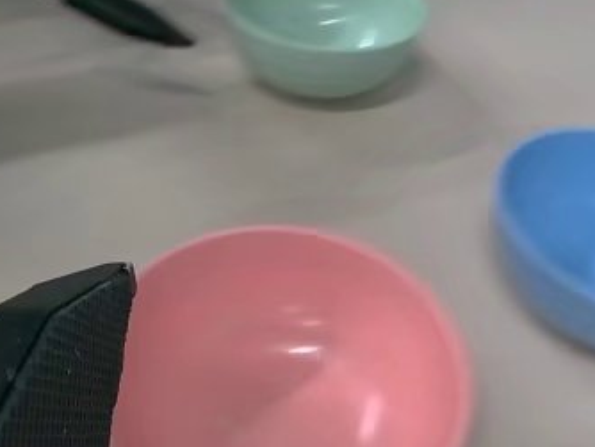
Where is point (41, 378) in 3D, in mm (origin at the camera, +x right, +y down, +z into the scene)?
(-26, 16, 71)

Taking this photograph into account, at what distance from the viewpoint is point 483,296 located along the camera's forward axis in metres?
0.339

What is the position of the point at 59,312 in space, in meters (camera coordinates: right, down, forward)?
(-0.026, 0.010, 0.077)

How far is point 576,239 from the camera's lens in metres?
0.345

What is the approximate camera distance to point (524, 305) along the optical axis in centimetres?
33.7

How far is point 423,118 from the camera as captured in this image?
44.0 centimetres

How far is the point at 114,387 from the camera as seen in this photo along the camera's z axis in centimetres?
9.5

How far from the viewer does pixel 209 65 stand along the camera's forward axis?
45.6 cm

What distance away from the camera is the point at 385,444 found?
26.2 cm

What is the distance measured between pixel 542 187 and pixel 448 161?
79 millimetres

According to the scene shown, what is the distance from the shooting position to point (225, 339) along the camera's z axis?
0.919 ft

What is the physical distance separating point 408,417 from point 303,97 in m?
0.228

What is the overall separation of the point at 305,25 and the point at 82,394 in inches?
16.65

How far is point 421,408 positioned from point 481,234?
0.451ft

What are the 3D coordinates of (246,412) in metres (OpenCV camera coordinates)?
(-0.020, 0.074, 0.276)

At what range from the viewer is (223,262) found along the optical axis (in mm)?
271
